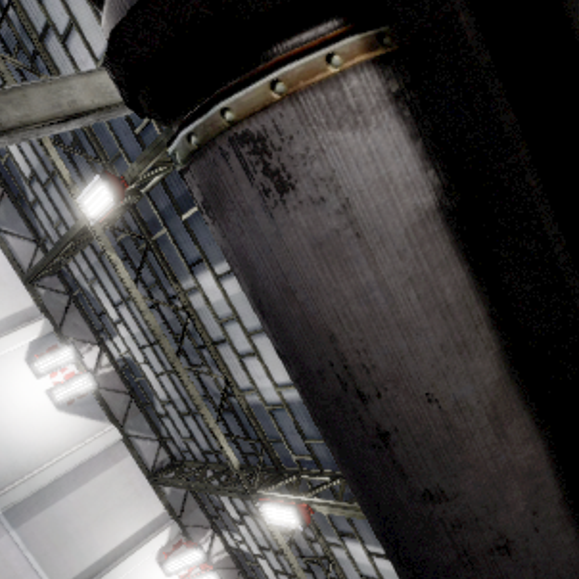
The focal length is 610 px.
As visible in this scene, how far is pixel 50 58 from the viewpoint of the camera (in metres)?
15.3

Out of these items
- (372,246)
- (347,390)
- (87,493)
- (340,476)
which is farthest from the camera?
(87,493)

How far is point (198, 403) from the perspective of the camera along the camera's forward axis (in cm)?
1536

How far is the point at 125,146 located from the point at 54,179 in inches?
192

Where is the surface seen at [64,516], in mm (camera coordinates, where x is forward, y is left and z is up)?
(20559, 6845, -7240)

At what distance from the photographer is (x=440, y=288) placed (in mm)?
840

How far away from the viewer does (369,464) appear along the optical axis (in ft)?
3.12

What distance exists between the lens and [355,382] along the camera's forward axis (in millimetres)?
900

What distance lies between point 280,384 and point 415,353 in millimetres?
13517

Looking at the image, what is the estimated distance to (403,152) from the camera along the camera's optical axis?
0.83m

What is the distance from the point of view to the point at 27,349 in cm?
2110

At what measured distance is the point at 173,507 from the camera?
2223 centimetres

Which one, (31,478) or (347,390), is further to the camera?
(31,478)

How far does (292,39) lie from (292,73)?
0.18 feet

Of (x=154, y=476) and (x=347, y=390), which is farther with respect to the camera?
(x=154, y=476)

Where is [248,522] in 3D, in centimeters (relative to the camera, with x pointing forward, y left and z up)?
(2017, 122, -767)

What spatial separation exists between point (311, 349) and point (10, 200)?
2272cm

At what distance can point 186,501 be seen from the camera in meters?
22.5

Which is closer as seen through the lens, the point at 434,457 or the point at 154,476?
the point at 434,457

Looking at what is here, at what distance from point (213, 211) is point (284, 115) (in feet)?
0.67

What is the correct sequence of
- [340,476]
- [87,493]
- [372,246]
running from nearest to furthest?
[372,246], [340,476], [87,493]

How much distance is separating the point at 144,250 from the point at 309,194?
15053 mm

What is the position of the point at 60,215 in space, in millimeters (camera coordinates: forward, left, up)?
(19547, 6299, 2007)
